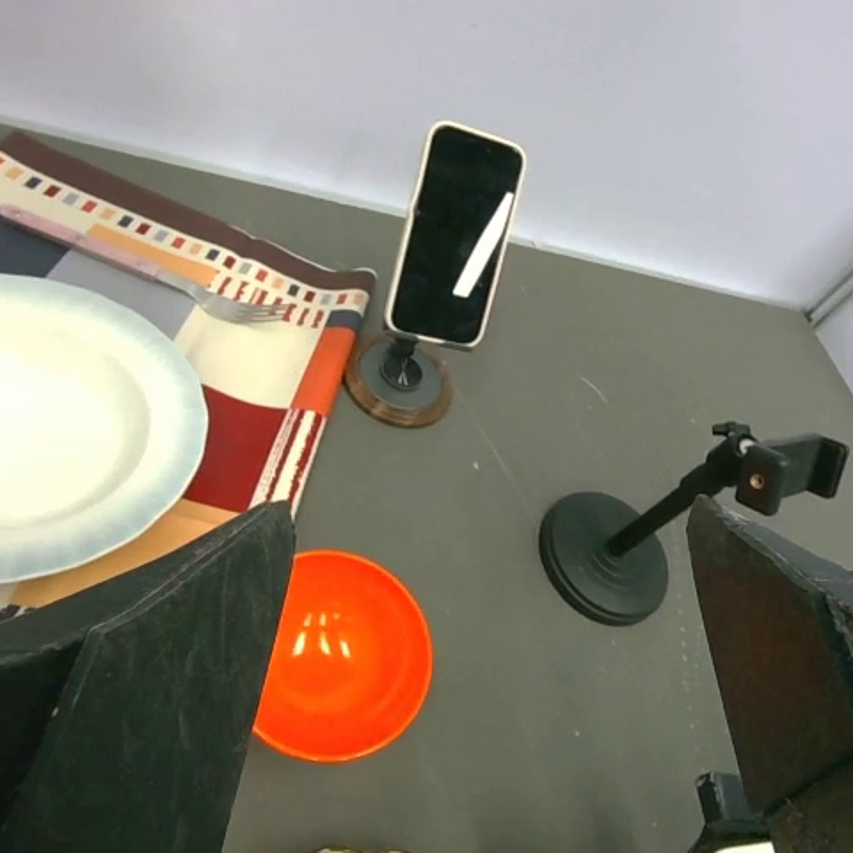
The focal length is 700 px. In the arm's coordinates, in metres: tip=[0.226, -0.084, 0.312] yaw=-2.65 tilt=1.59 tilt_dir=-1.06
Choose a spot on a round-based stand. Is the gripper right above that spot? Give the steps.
Round-based stand: pixel (613, 590)
Going straight down, the gripper lands at: (250, 814)
Offset right in the image ≈ 0.227 m
Offset up in the image ≈ 0.171 m
Image right, in the arm's axes = (cos(yaw), sin(yaw)) = (cos(-2.65), sin(-2.65)) = (-0.882, -0.472)
Image up, in the arm's axes = (-sin(yaw), cos(yaw)) = (0.472, -0.882)
Move = offset right × image right + offset up × image up = 0.227 × (-0.882, -0.472) + 0.171 × (0.472, -0.882) = (-0.120, -0.258) m
Target = tip + move = (0.226, -0.084) + (-0.120, -0.258) = (0.106, -0.342) m
Distance to move = √((-0.120)² + (-0.258)²) = 0.285 m
Lined up (within 0.02 m)? 0.285 ≥ 0.02, so no
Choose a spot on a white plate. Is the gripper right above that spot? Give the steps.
White plate: pixel (57, 409)
Going straight down, the gripper lands at: (250, 814)
Offset right in the image ≈ -0.167 m
Offset up in the image ≈ 0.198 m
Image right, in the arm's axes = (cos(yaw), sin(yaw)) = (cos(-2.65), sin(-2.65)) = (-0.882, -0.472)
Image up, in the arm's axes = (-sin(yaw), cos(yaw)) = (0.472, -0.882)
Move = offset right × image right + offset up × image up = -0.167 × (-0.882, -0.472) + 0.198 × (0.472, -0.882) = (0.241, -0.096) m
Target = tip + move = (0.226, -0.084) + (0.241, -0.096) = (0.467, -0.180) m
Distance to move = √(0.241² + (-0.096)²) = 0.259 m
Lined up (within 0.02 m)? 0.259 ≥ 0.02, so no
